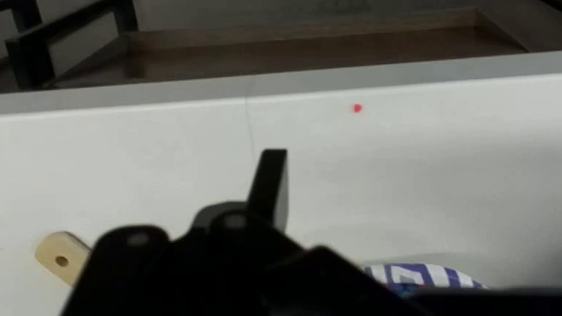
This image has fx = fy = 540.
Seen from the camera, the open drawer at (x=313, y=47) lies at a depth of 49 centimeters.
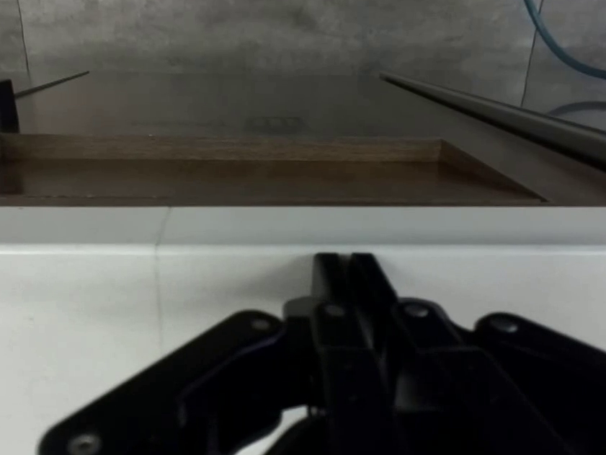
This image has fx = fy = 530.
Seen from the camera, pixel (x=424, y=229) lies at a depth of 18 centimeters.
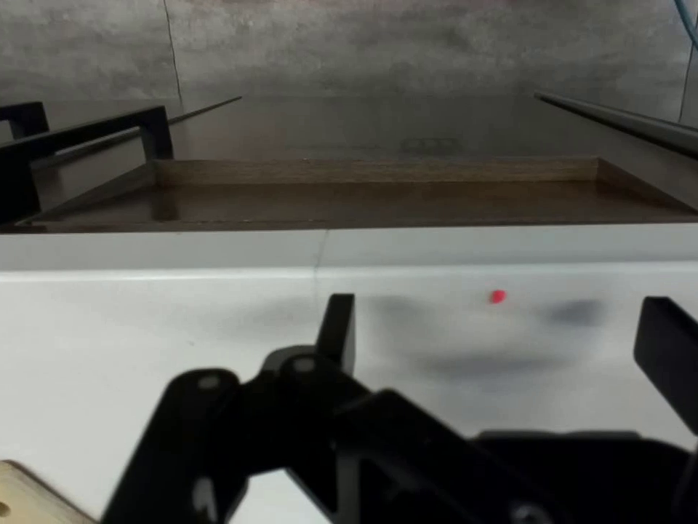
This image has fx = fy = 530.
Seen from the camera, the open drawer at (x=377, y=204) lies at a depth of 36 centimeters.
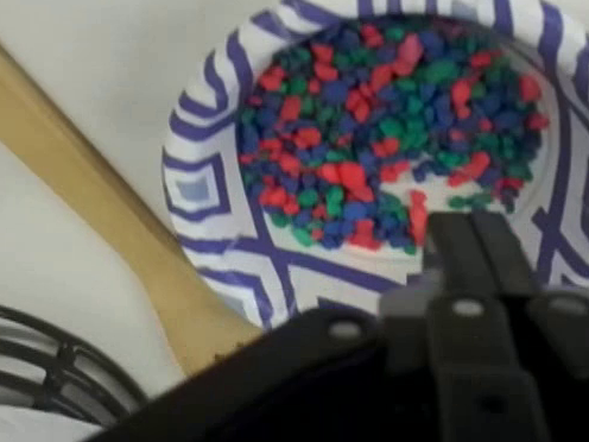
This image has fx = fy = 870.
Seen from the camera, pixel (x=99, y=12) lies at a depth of 28 centimeters.
